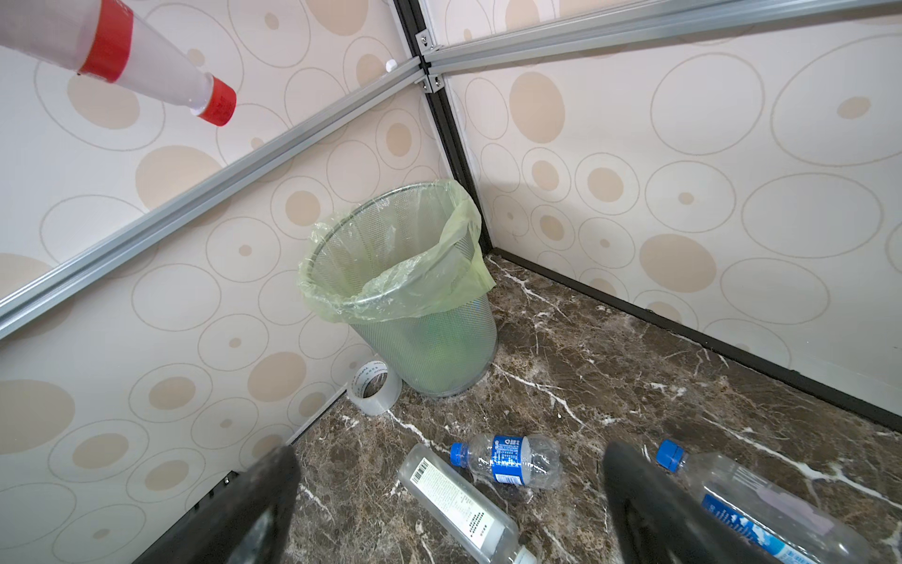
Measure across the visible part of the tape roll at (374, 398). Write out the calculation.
Physical span ≈ 9.9 cm
Edge pixels: (357, 371), (392, 405)
Span in the image = √((392 − 357)² + (405 − 371)²) = 49 px
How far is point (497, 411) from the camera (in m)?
0.531
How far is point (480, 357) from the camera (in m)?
0.557
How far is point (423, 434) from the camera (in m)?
0.547
